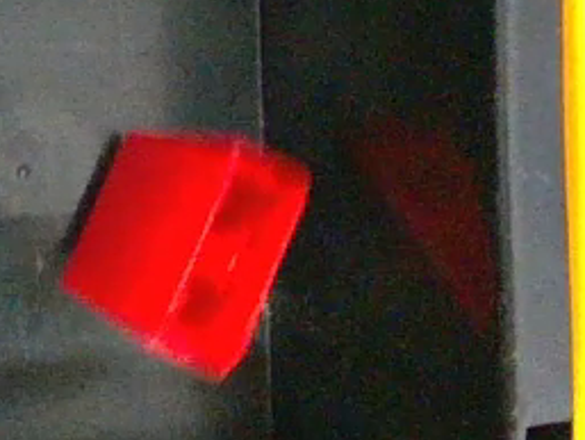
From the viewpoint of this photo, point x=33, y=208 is 16.5 cm away.
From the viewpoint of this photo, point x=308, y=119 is 16.2 cm away.
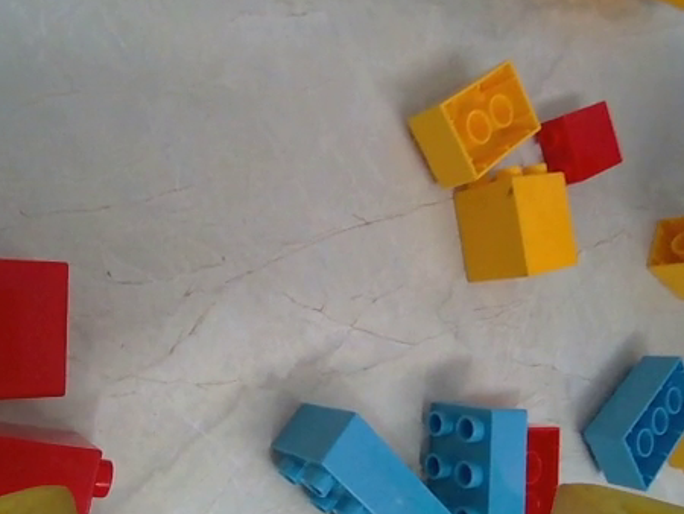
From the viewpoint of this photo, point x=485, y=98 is 25.1 cm away.
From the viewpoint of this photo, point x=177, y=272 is 18.4 cm away.
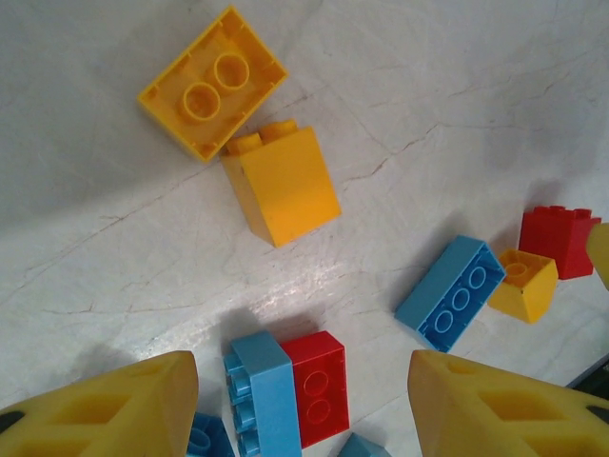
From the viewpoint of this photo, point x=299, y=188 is 14.5 cm away.
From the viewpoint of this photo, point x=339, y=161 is 18.6 cm away.
